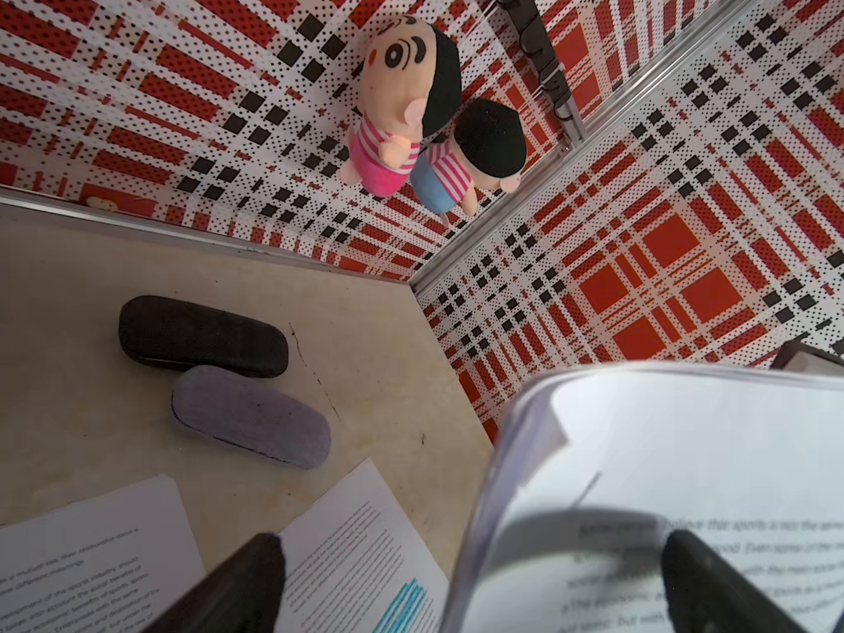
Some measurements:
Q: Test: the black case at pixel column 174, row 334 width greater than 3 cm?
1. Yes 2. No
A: 1
